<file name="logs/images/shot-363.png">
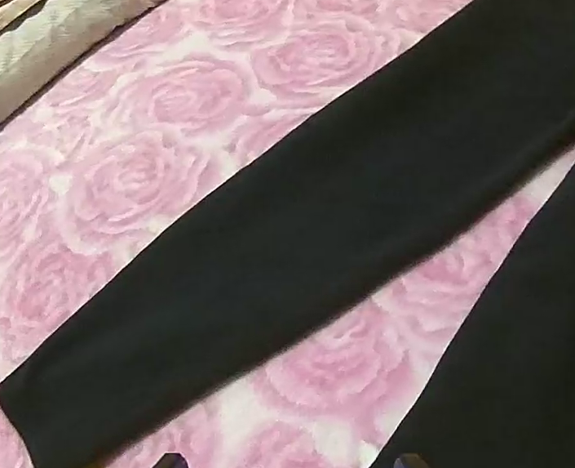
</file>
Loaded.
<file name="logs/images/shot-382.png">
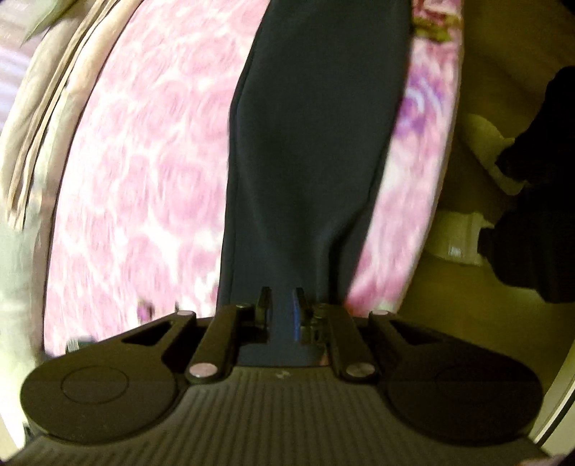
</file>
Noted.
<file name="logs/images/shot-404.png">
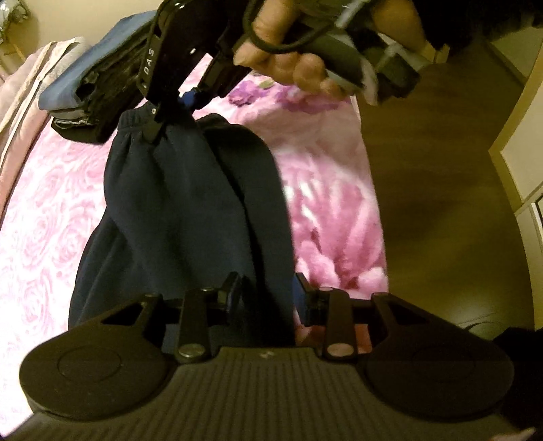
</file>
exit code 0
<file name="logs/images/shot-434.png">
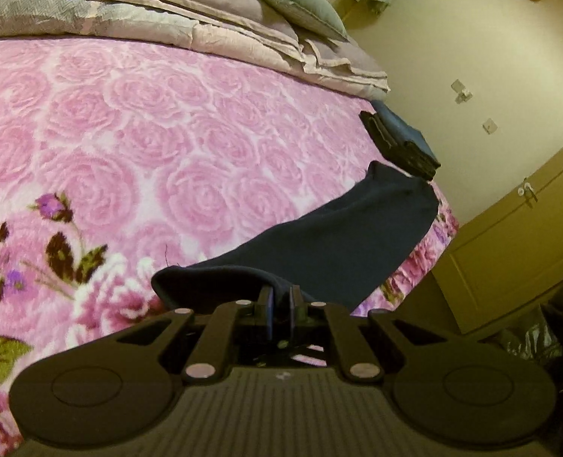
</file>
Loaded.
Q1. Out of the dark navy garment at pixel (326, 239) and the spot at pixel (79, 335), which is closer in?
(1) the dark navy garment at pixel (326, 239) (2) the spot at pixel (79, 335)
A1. (2)

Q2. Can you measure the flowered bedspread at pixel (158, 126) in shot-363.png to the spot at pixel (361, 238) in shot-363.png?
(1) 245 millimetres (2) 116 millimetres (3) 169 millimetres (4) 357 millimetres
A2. (1)

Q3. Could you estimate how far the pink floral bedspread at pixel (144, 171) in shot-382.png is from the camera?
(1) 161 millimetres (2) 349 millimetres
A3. (2)

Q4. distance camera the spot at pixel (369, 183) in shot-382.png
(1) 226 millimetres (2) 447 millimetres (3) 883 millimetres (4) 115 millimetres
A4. (1)

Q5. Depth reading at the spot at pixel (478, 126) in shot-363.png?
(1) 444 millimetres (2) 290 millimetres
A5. (1)

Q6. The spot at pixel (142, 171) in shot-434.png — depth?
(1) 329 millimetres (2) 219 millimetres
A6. (1)

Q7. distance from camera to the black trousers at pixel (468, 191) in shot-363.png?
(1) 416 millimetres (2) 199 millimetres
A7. (1)

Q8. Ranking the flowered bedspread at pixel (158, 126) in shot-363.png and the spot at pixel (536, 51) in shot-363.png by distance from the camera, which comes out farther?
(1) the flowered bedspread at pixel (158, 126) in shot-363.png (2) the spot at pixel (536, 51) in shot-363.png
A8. (1)

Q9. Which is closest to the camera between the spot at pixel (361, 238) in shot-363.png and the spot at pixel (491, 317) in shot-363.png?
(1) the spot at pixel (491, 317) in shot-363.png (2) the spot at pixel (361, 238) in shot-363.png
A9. (1)

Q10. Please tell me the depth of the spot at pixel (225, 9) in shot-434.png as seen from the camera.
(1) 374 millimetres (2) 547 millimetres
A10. (2)

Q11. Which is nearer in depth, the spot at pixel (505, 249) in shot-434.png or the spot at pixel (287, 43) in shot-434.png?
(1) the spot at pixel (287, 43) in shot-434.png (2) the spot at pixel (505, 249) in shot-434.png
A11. (1)

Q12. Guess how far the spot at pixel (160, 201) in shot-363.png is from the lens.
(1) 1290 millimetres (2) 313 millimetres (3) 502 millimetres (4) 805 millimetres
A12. (3)

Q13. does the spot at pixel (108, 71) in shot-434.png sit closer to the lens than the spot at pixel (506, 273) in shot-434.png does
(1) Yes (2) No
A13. (1)

